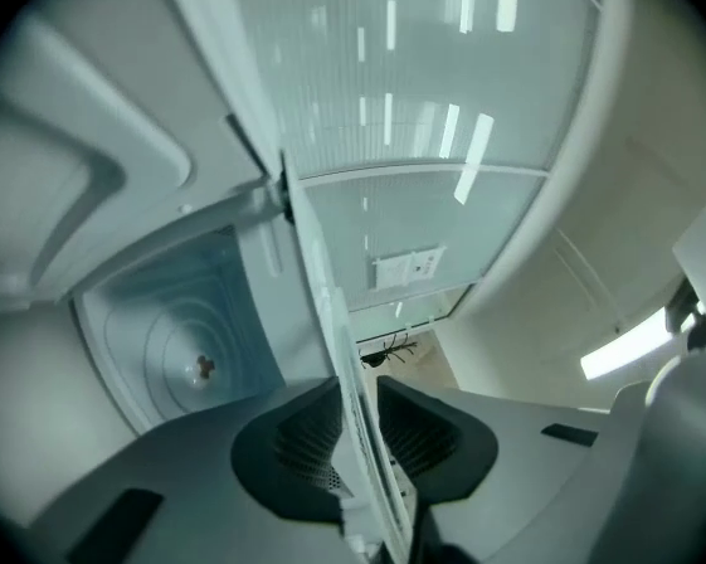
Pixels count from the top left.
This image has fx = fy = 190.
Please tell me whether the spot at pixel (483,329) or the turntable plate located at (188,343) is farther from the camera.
the spot at pixel (483,329)
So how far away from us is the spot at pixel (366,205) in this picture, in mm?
807 millimeters
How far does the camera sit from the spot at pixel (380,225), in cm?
91.1 centimeters
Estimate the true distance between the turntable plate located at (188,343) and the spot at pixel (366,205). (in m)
0.784 meters
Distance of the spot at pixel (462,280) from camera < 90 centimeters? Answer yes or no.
no
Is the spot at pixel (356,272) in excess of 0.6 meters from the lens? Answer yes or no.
yes
